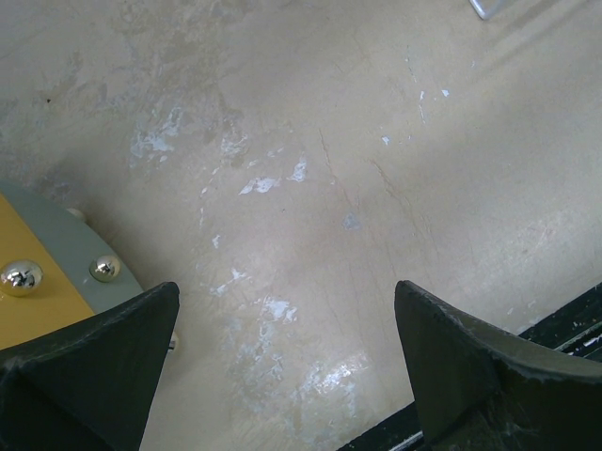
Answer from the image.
Q: the depth at the table at <329, 187>?
A: 355 millimeters
Q: Quick check: how far is the spot at <145, 178> from the table at <329, 187>?
A: 186 millimeters
Q: What depth would a depth sensor at the camera report for the spot at <498, 132>?
A: 343 millimeters
Q: Depth estimate for the spot at <419, 249>, please.
A: 351 millimeters
